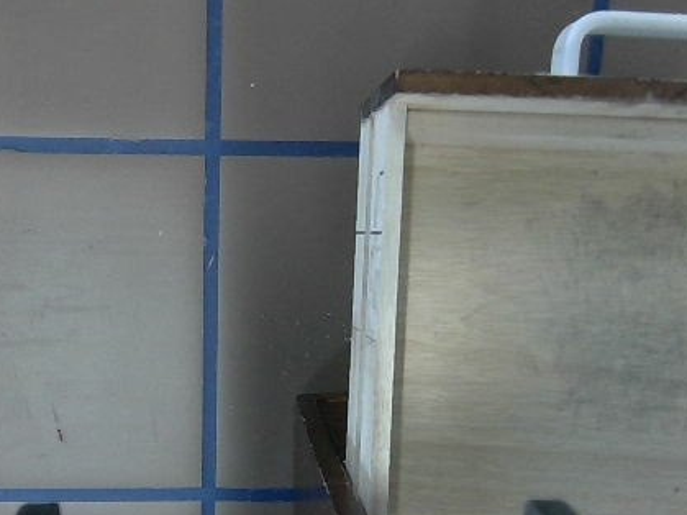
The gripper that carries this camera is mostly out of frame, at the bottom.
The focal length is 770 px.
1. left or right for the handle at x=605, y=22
right
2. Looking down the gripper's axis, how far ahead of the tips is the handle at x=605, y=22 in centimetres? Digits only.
21.3
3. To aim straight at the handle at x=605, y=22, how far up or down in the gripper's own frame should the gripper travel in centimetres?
up: 13.1
